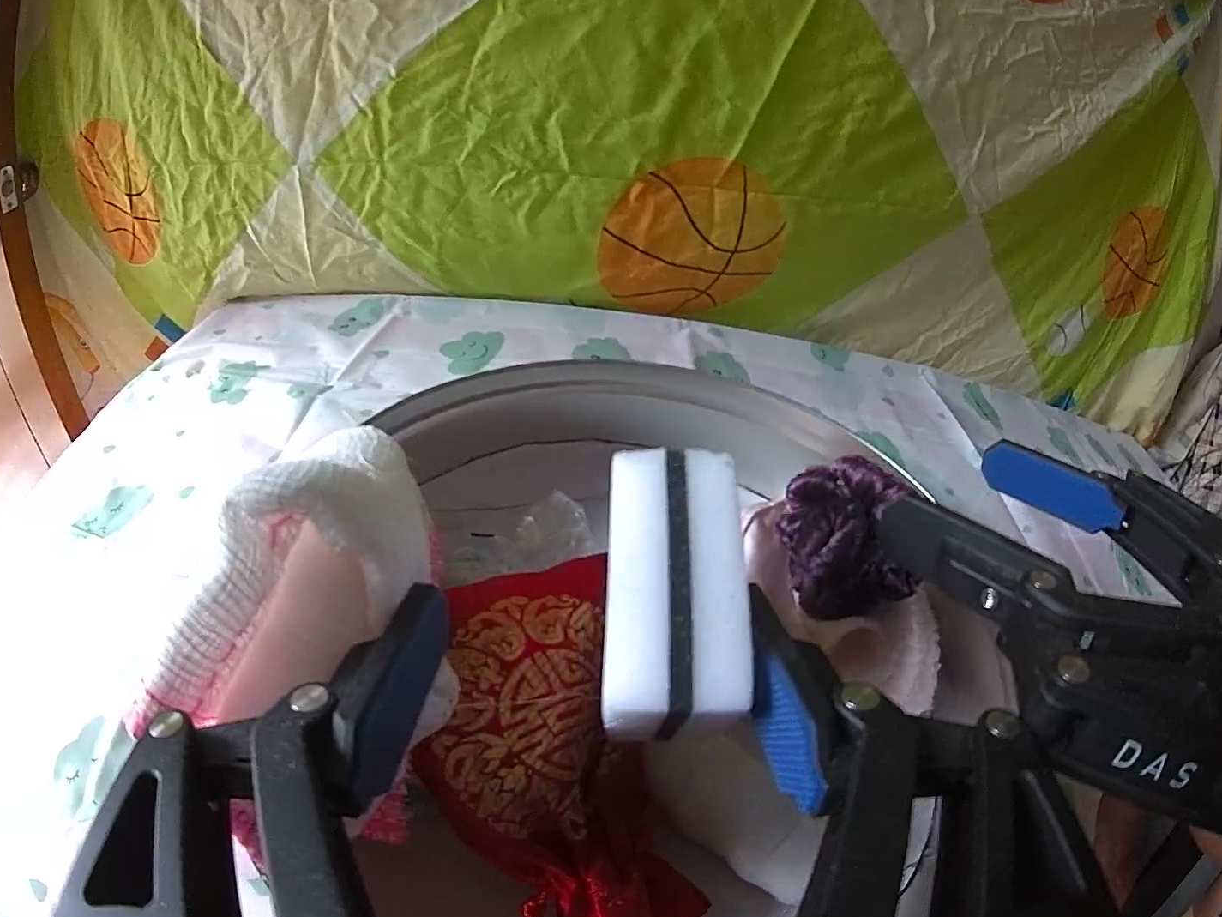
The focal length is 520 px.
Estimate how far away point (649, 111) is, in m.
0.304
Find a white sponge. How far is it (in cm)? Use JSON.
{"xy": [677, 610], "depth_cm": 9.3}
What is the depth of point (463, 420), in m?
0.235
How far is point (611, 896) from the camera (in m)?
0.099
